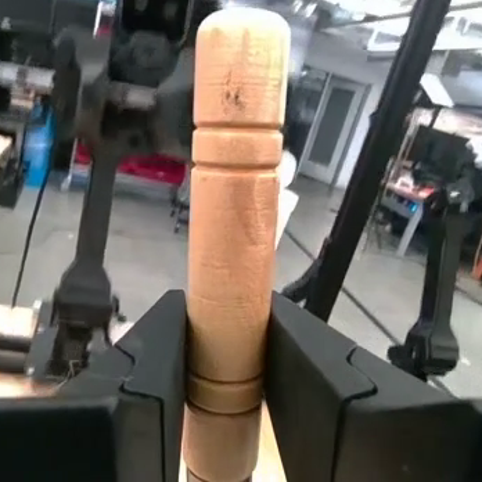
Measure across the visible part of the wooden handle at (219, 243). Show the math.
Actual span ≈ 1.6 cm
Endpoints: (189, 242), (272, 247)
Apparent span = sqrt((272 - 189)^2 + (247 - 242)^2) = 83 px
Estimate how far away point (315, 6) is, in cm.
515.6
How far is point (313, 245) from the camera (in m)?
4.643
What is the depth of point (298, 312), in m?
0.089
